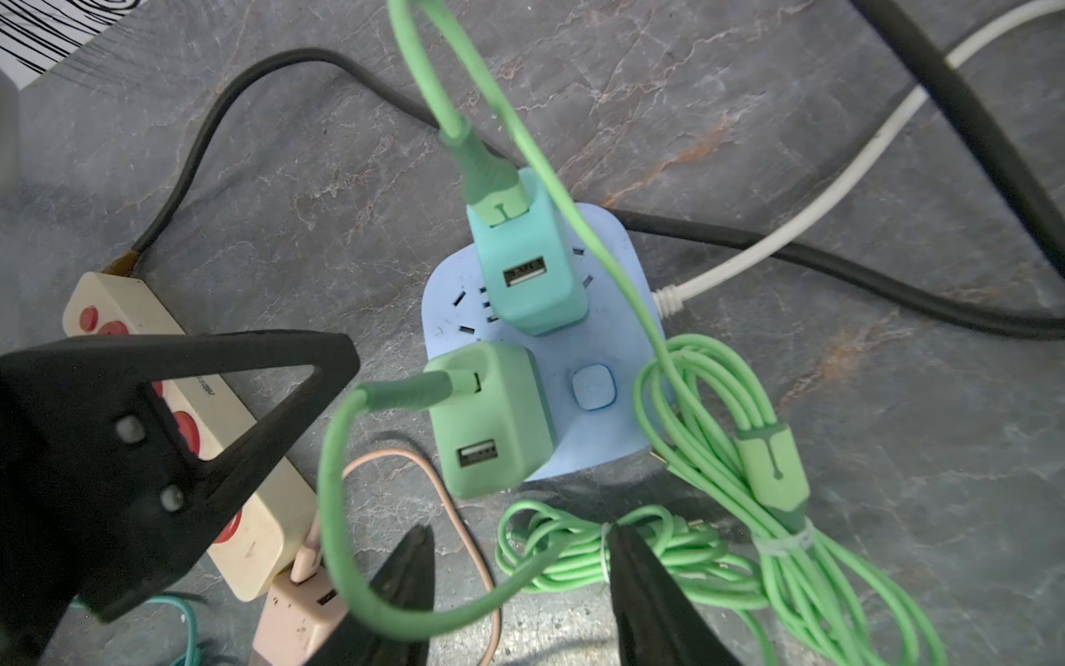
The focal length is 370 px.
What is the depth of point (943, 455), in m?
0.132
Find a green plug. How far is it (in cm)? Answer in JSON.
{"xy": [493, 192], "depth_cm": 9.8}
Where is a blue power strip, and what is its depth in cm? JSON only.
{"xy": [593, 357], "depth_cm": 14.3}
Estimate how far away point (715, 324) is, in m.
0.159
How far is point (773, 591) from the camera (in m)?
0.116
